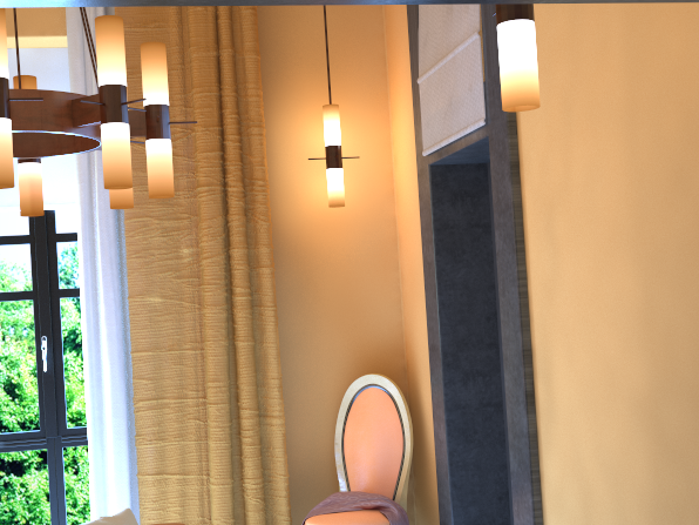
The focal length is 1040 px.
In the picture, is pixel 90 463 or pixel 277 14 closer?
pixel 90 463

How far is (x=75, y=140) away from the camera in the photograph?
3.75 metres

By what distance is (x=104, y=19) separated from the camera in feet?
10.5

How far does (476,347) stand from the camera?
493cm

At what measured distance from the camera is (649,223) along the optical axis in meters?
2.93

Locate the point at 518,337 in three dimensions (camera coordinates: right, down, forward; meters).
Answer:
(0.63, 0.28, 3.88)

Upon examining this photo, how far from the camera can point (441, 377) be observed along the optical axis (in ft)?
16.1

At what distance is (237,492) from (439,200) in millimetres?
1835

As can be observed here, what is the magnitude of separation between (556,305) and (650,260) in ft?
2.32

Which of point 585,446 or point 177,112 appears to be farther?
point 177,112

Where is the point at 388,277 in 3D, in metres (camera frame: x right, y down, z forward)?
(0.21, 0.08, 5.69)

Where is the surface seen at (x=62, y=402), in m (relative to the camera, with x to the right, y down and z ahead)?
(-1.54, 0.75, 5.57)

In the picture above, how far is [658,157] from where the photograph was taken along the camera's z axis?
2.86m

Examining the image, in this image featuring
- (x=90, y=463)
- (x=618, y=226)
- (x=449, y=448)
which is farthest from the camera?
(x=90, y=463)

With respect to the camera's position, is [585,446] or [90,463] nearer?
[585,446]

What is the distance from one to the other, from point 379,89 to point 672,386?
324cm

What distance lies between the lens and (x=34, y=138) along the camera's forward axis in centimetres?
379

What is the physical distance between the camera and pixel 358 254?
5.66m

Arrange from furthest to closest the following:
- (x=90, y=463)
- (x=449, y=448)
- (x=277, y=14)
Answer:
1. (x=277, y=14)
2. (x=90, y=463)
3. (x=449, y=448)

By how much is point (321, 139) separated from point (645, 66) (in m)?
2.92

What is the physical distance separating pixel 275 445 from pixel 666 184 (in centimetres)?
304

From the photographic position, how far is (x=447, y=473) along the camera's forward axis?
490 centimetres

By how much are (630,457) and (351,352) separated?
2.65m
